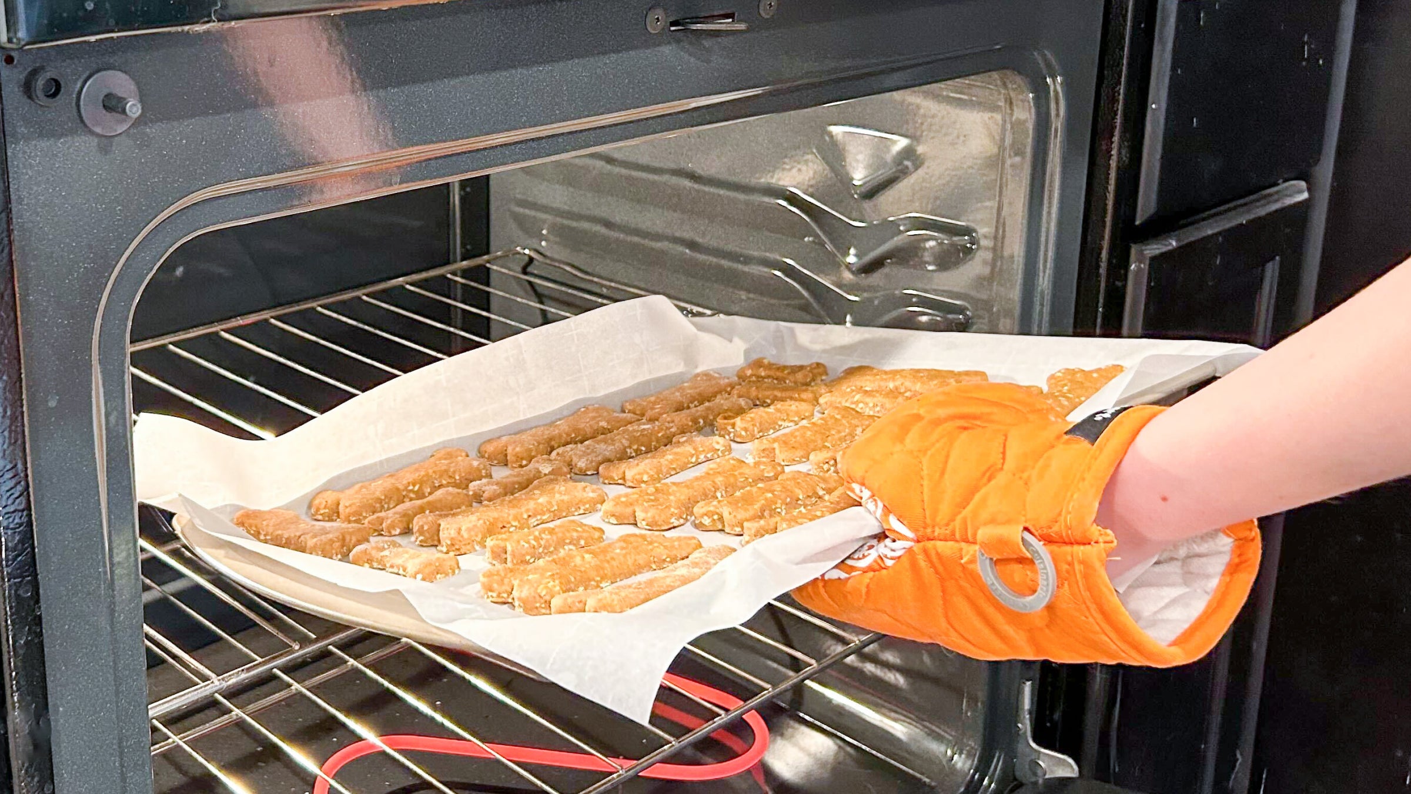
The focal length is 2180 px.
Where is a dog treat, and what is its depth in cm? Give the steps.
Pixel: (590, 564)
Edges: (480, 587), (697, 541)
Apparent span = √((697 - 480)² + (587 - 541)²) = 222 px
Actual span ≈ 8.8 cm
Depth = focal length × actual span / apparent span = 2180 × 8.8 / 222 = 86.4 cm
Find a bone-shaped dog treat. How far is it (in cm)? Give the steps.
Pixel: (648, 436)
Edges: (555, 459), (748, 400)
Apparent span = √((748 - 555)² + (459 - 400)²) = 202 px
Actual span ≈ 9.3 cm
Depth = focal length × actual span / apparent span = 2180 × 9.3 / 202 = 100.4 cm
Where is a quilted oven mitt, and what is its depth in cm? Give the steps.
Pixel: (1019, 540)
Edges: (841, 472), (1239, 603)
Apparent span = √((1239 - 841)² + (603 - 472)²) = 419 px
Actual span ≈ 15.8 cm
Depth = focal length × actual span / apparent span = 2180 × 15.8 / 419 = 82.2 cm
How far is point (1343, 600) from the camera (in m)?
1.215
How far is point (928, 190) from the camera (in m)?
1.030
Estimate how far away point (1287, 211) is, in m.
1.078
